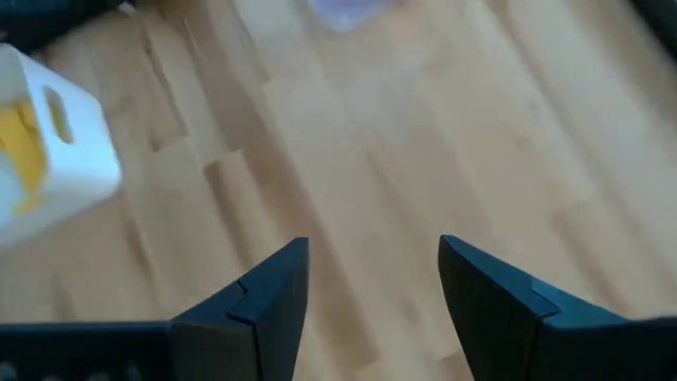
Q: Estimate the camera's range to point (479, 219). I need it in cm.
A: 29.3cm
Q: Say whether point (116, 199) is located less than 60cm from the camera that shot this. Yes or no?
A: yes
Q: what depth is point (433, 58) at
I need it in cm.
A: 31.5cm
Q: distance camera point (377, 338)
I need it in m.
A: 0.296m
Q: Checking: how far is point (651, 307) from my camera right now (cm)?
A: 26.4cm
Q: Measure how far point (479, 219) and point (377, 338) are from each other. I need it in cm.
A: 13.5cm
